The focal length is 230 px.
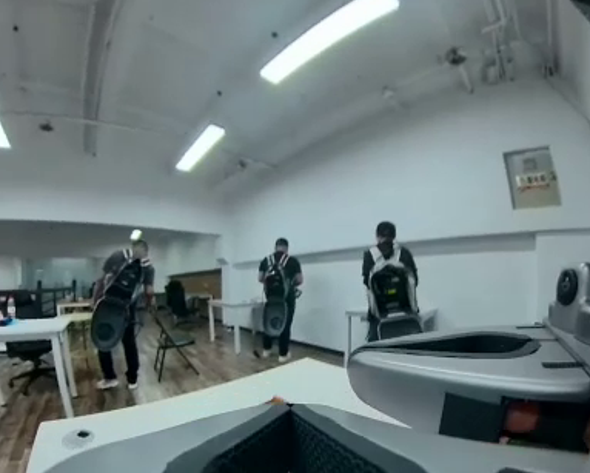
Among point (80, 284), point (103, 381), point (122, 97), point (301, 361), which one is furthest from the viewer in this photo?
point (80, 284)

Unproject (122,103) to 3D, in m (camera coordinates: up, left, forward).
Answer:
(1.865, 2.204, 2.561)

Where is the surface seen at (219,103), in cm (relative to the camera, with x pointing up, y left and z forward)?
(175.7, 94.9, 287.8)

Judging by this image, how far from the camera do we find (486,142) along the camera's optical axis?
191.3 cm

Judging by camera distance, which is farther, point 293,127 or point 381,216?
point 293,127

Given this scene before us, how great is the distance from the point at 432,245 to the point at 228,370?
2.639 metres

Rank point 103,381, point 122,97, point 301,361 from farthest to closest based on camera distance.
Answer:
point 122,97 > point 103,381 > point 301,361

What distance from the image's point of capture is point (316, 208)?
329.7 centimetres

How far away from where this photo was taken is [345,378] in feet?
1.916

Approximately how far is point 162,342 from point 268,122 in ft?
10.319

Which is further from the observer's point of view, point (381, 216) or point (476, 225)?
point (381, 216)

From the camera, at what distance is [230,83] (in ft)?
8.495

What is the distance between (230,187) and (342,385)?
476.9 cm

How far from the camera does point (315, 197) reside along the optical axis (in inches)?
131.56

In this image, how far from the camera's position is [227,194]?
5008mm

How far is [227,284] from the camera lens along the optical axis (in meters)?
4.690

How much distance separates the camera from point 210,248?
542.8 centimetres

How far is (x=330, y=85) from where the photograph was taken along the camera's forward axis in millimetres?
2603

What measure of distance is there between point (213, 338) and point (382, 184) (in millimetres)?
3464

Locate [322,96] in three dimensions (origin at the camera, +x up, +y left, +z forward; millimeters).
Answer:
(1740, -340, 2776)

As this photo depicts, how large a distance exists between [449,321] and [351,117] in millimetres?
2630

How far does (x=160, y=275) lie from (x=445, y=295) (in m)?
6.129

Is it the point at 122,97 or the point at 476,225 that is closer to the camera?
the point at 476,225
